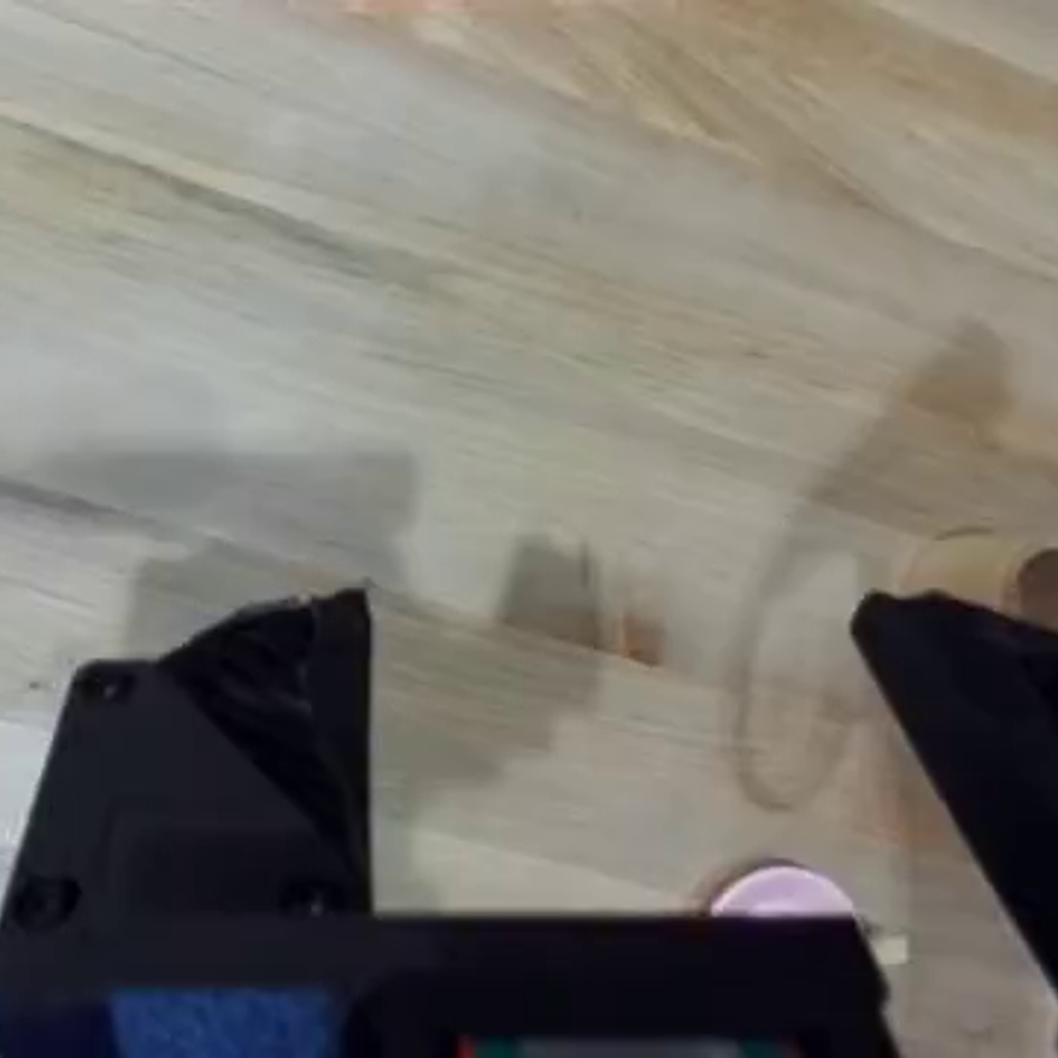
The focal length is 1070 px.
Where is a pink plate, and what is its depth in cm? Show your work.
Location: (771, 889)
Opposite edges: (718, 891), (844, 891)
Span in pixels = 844 − 718 = 126 px
Actual span ≈ 5.7 cm
Distance from the camera = focal length × actual span ÷ span in pixels = 1070 × 5.7 ÷ 126 = 48.4 cm
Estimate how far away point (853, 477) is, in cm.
48.4
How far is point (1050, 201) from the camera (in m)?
0.505
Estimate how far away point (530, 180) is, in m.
0.463
